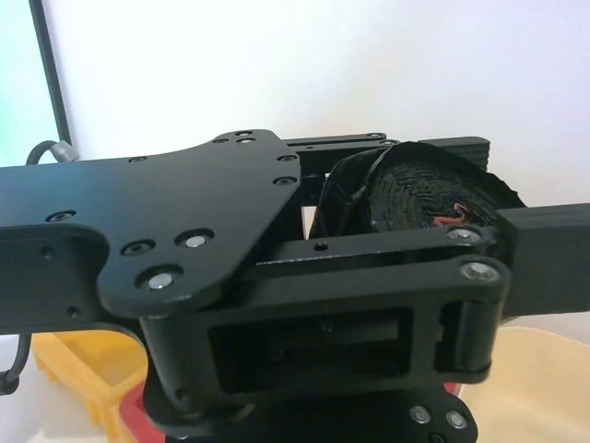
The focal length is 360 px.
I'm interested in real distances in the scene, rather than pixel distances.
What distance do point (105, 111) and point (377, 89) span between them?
548 mm

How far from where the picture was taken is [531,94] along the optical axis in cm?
30.3

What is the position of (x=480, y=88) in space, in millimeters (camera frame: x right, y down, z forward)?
(166, -120, 323)

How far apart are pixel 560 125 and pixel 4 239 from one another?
36.8 cm

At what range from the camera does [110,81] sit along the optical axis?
2.110 feet

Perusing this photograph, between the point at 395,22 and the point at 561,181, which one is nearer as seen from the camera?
the point at 561,181

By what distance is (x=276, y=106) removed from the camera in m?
0.46

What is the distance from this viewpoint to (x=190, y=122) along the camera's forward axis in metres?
0.55

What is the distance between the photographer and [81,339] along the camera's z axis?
37.4 cm

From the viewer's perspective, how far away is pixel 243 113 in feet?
1.60

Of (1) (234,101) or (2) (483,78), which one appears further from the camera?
(1) (234,101)

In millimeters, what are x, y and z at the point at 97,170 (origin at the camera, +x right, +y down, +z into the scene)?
(-50, -13, 90)

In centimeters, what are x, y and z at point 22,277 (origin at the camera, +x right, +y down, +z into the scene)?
(-5.3, 1.1, 6.9)

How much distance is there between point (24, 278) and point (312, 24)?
0.41 meters

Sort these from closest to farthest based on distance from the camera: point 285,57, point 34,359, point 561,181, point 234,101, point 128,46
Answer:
1. point 561,181
2. point 34,359
3. point 285,57
4. point 234,101
5. point 128,46

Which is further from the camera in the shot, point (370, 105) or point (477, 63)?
point (370, 105)

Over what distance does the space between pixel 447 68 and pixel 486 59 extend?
3.2cm

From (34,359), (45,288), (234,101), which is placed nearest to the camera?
(45,288)

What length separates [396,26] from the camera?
1.139 ft

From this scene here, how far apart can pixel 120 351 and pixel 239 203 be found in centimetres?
36.4

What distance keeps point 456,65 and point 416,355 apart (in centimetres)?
33.7

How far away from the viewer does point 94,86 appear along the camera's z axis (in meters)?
0.68

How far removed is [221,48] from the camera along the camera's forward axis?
47.8 cm
